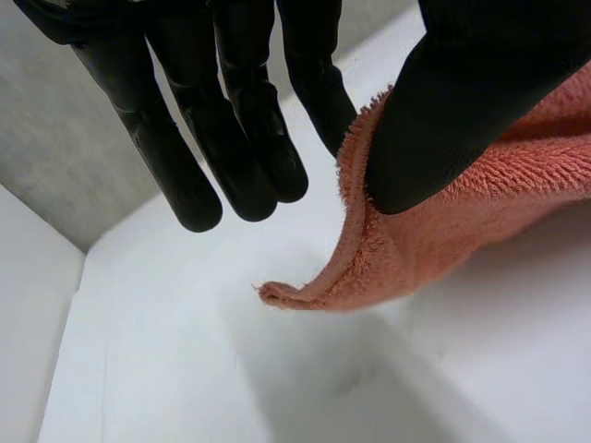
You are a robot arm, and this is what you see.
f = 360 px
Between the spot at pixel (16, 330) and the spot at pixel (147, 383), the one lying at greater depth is the spot at pixel (16, 330).
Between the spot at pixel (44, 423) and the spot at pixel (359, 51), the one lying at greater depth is the spot at pixel (359, 51).
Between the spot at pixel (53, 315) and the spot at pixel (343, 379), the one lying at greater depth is the spot at pixel (53, 315).
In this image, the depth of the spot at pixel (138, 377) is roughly 324 mm.
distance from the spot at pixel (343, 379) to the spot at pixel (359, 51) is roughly 665 mm
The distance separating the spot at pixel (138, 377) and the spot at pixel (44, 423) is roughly 104 mm.
